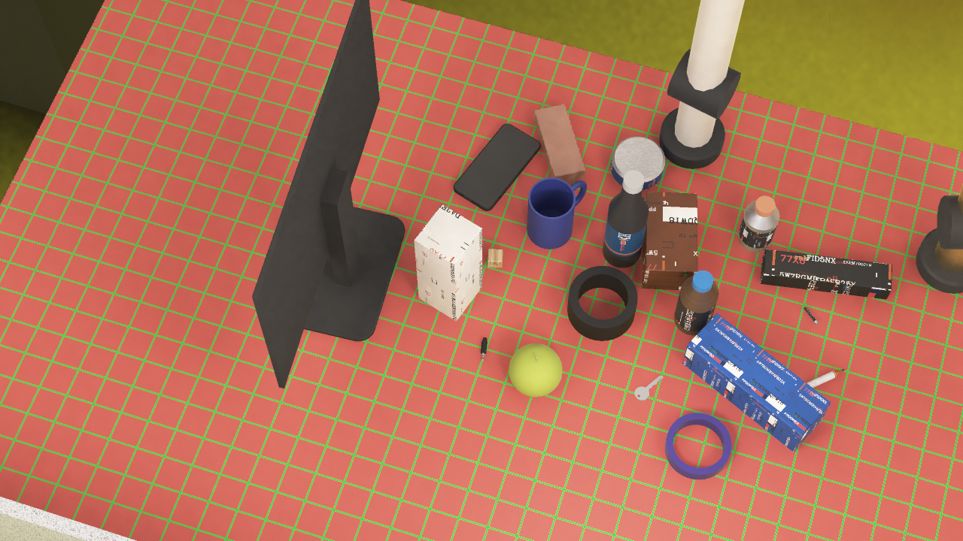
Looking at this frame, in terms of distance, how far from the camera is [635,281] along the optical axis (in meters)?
2.562

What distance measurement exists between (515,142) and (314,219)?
0.475 m

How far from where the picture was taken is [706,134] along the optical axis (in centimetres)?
259.9

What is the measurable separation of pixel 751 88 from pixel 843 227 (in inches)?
40.58

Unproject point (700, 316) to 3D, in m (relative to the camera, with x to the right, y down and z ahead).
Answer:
(0.327, 0.069, 2.459)

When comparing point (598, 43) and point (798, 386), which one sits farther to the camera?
point (598, 43)

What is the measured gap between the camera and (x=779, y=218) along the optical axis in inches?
99.31

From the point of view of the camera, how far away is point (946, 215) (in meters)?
2.433

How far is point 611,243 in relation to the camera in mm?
2515

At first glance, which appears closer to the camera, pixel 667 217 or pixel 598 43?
pixel 667 217

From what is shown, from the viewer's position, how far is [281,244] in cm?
214.7

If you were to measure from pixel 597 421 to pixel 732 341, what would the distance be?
23.3cm

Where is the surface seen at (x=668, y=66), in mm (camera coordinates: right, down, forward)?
(409, -447, 3604)

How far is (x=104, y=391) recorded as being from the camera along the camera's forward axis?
97.73 inches

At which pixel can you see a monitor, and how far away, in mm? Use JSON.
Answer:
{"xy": [330, 219], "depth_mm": 2349}

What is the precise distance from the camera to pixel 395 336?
252.1 cm

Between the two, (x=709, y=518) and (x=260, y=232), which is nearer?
(x=709, y=518)

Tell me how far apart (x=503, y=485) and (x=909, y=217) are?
0.783m

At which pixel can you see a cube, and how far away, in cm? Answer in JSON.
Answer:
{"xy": [495, 258], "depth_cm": 255.4}
